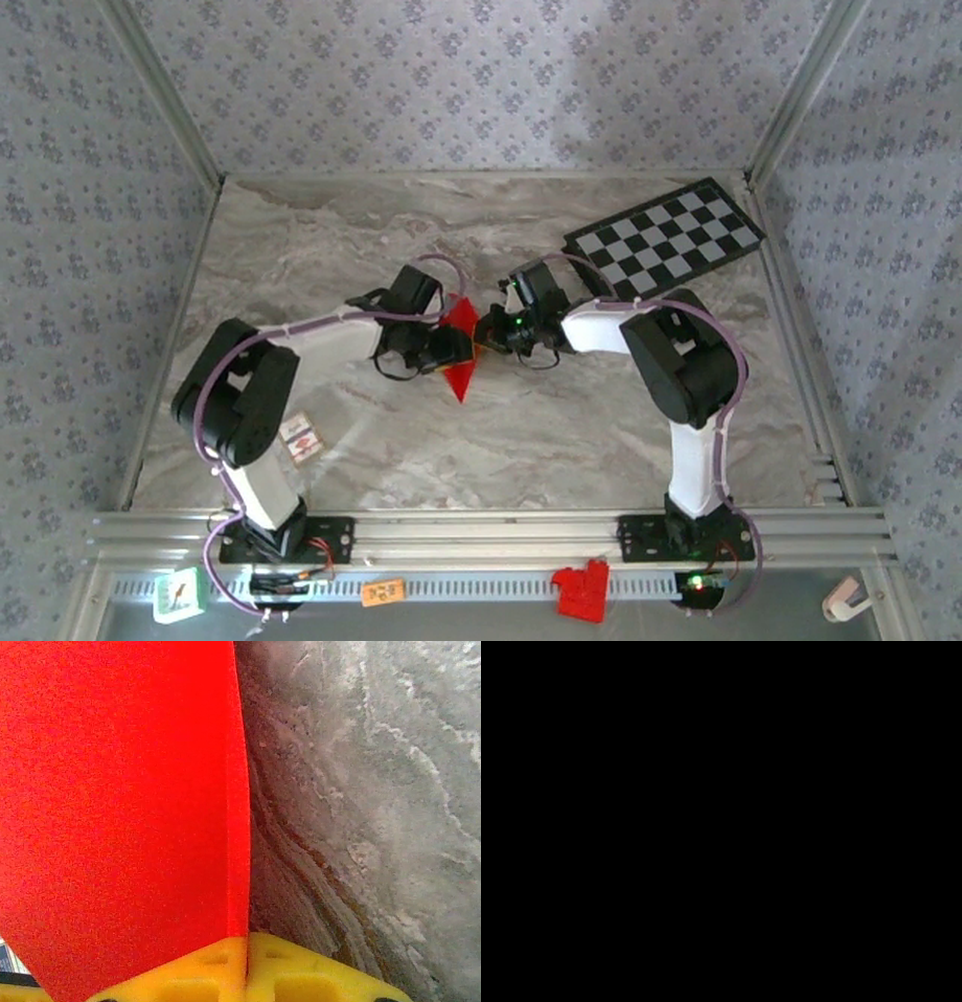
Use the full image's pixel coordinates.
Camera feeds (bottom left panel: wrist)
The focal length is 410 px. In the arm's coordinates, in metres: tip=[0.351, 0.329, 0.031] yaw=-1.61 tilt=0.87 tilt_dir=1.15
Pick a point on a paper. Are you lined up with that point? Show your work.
Paper: at (96, 780)
Spot straight below the gripper: (282, 937)
Error right in the picture ~ -0.029 m
Error up in the picture ~ 0.040 m
Picture right, in the arm's axes = (cos(yaw), sin(yaw)) = (cos(-1.61), sin(-1.61)) = (-0.039, -0.999)
Picture up, in the arm's axes = (-sin(yaw), cos(yaw)) = (0.999, -0.039)
Move = error right * picture right + error up * picture up = -0.029 * (-0.039, -0.999) + 0.040 * (0.999, -0.039) = (0.041, 0.027) m
Goal = tip + move = (0.351, 0.329) + (0.041, 0.027) = (0.392, 0.356) m
Distance to move = sqrt(0.041**2 + 0.027**2) = 0.049 m
Lined up (within 0.02 m)? 0.049 >= 0.02, so no
